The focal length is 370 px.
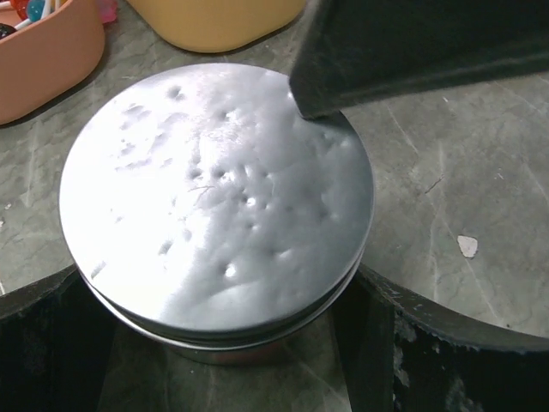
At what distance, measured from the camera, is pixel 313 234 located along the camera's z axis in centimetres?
8.7

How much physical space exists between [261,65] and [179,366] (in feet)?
0.520

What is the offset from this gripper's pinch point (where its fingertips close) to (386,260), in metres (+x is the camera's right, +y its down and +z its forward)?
(0.065, 0.004, 0.011)

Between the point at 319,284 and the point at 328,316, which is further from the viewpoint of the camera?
the point at 328,316

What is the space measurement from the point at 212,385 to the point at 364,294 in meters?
0.068

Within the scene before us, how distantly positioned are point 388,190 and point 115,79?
15.3cm

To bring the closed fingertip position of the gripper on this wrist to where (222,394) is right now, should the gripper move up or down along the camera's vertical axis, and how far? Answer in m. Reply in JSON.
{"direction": "down", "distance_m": 0.048}

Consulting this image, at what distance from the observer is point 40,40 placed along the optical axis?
0.498 feet

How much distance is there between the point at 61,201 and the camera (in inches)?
3.41

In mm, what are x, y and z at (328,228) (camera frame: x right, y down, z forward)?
(13, 5, 88)

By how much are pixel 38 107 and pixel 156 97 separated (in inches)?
4.43

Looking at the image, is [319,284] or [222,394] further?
[222,394]

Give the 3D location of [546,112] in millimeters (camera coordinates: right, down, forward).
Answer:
(143, -49, 207)

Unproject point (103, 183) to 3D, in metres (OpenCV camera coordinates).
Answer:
(-0.043, -0.006, 0.089)

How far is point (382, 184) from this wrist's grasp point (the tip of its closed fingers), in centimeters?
7.9

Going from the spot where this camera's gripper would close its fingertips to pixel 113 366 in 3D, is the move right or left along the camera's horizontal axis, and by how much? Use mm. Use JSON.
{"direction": "left", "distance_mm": 40}

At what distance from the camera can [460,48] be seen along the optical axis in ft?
0.231

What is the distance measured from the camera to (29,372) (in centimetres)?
7.1

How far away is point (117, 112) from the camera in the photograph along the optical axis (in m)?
0.099

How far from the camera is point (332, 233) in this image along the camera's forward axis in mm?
88

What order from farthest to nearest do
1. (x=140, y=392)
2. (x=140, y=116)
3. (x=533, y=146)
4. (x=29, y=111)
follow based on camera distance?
1. (x=533, y=146)
2. (x=29, y=111)
3. (x=140, y=392)
4. (x=140, y=116)

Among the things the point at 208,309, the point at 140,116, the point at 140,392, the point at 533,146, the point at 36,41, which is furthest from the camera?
the point at 533,146

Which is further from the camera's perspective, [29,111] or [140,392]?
[29,111]

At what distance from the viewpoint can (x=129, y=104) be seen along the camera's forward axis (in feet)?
0.330

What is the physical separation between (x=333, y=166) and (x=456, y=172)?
0.371 feet

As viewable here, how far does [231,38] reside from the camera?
195mm

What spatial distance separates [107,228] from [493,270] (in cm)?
15.3
